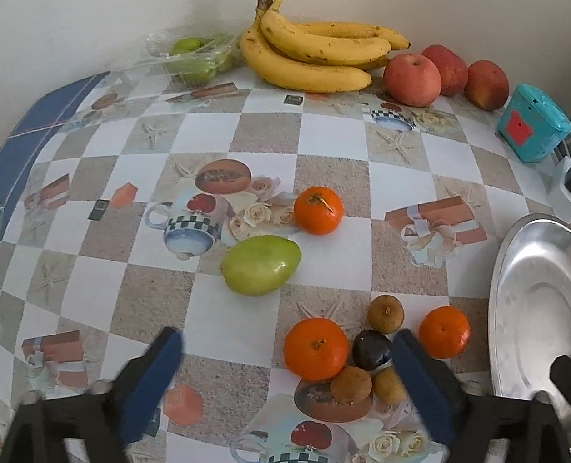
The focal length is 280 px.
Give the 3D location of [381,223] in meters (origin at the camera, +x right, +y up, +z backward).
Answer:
(0.079, 0.007, -0.222)

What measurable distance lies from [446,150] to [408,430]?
0.273 meters

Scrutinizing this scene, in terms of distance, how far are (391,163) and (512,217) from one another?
0.147 m

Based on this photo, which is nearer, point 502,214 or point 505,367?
point 505,367

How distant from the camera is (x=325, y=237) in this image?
0.715 feet

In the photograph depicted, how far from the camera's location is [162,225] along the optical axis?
8.97 inches

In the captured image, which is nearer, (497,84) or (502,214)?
(502,214)

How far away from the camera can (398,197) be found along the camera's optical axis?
0.233m

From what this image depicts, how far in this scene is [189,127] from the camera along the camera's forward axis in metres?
0.284

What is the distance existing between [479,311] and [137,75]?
1.636ft

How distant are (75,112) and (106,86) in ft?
0.236

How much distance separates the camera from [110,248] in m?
0.219

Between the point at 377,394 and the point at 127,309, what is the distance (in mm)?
194

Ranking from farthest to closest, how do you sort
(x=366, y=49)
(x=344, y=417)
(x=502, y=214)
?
(x=366, y=49) > (x=502, y=214) > (x=344, y=417)

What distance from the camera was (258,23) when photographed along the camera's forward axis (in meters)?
0.288

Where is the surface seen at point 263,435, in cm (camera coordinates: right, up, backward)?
(-1.4, -13.3, -14.7)

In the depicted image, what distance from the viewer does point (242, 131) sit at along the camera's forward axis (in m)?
0.276

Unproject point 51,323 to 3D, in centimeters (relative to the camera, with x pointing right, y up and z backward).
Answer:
(-21.9, -8.1, -18.2)

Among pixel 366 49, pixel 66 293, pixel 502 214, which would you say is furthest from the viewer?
pixel 366 49

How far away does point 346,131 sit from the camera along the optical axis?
27.1 centimetres

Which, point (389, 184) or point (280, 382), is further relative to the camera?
point (389, 184)

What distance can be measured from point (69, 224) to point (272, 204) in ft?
0.720

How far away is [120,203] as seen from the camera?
242mm
